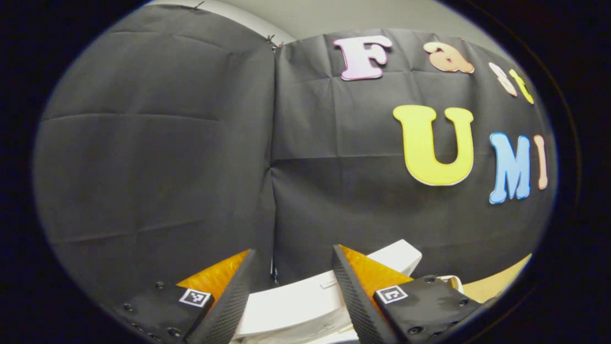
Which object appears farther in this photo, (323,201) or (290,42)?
(290,42)

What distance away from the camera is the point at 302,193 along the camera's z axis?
2.429 ft

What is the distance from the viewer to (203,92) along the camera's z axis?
526 mm

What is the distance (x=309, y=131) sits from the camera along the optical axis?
0.74 m

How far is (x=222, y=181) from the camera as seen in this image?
0.60m

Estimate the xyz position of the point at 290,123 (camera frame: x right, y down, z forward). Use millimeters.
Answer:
(-67, -257, 793)

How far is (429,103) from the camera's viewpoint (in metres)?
0.51

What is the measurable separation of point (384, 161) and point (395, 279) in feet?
1.88

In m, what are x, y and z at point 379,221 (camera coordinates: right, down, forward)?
(0.275, 0.204, 0.585)

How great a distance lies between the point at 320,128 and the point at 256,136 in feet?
0.94

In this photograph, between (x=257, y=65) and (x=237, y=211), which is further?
(x=257, y=65)

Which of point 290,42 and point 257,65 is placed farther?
point 290,42

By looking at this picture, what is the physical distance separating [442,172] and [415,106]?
11.60 inches

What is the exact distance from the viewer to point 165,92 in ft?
1.28

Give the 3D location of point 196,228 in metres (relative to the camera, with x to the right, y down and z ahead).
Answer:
(-0.377, 0.225, 0.497)

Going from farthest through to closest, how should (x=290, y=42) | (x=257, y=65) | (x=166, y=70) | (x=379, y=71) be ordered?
(x=290, y=42)
(x=257, y=65)
(x=379, y=71)
(x=166, y=70)

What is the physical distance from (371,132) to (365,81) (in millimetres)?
272

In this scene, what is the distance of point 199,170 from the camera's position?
1.731 ft

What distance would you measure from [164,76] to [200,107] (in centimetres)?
21.2

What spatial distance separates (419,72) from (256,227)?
1065 millimetres

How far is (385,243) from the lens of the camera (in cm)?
56.5

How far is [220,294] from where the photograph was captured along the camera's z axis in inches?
2.75

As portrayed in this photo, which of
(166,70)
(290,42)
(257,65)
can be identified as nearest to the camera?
(166,70)
